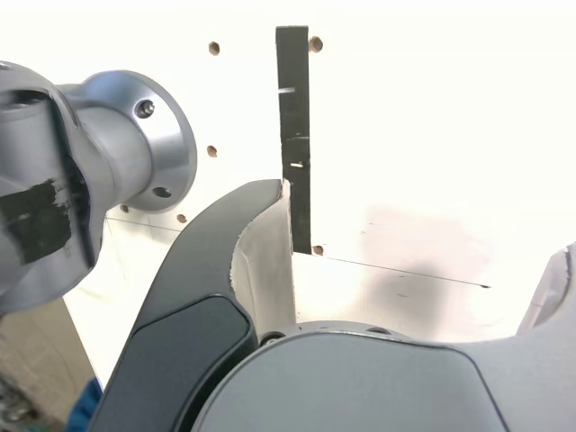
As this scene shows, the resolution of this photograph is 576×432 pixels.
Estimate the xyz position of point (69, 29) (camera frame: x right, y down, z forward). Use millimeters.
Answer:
(-151, -131, 244)

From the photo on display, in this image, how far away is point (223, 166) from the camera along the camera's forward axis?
252mm

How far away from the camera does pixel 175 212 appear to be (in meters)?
0.289

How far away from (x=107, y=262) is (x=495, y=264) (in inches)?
13.28

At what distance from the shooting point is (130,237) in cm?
32.1

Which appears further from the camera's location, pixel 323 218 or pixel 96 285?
pixel 96 285

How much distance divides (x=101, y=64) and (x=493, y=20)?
24.5 centimetres

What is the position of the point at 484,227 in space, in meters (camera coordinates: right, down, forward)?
(0.119, 0.006, 0.208)

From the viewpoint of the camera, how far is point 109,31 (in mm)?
234

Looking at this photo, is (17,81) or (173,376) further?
(17,81)

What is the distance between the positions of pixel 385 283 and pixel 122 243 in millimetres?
239

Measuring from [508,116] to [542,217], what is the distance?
0.062 meters

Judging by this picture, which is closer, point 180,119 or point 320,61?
point 320,61

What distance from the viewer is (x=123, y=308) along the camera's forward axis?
37.9cm

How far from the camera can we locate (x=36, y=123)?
16.5 centimetres

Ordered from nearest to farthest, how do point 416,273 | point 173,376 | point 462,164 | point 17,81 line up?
point 173,376 < point 17,81 < point 462,164 < point 416,273

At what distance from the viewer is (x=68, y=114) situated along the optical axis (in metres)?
0.180

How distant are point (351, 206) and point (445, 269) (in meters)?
0.074

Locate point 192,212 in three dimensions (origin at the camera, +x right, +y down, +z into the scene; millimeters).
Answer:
(-75, -3, 283)

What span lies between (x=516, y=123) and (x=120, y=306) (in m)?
0.387

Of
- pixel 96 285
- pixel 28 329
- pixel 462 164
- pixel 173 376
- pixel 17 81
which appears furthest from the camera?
pixel 28 329

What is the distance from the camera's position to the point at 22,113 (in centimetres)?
15.8

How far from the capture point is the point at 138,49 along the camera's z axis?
0.233m
